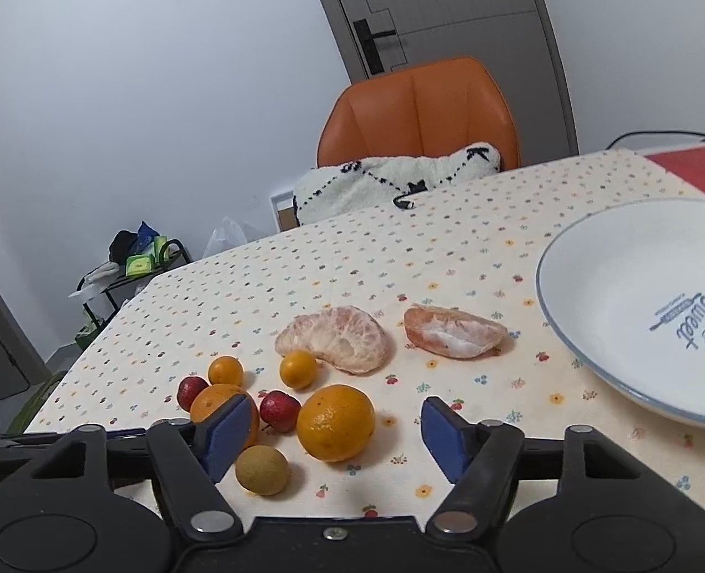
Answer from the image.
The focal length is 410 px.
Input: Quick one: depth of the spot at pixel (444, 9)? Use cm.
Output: Estimated at 134.2 cm.
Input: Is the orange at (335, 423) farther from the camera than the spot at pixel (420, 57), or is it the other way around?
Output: That's the spot at pixel (420, 57).
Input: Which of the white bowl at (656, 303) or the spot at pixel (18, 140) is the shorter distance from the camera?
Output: I'd say the white bowl at (656, 303).
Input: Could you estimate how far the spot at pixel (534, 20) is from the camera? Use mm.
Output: Looks like 1323 mm.
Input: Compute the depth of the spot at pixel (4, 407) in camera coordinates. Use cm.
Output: Roughly 208.2 cm from the viewpoint.
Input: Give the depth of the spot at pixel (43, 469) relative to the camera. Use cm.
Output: 6.1 cm from the camera.
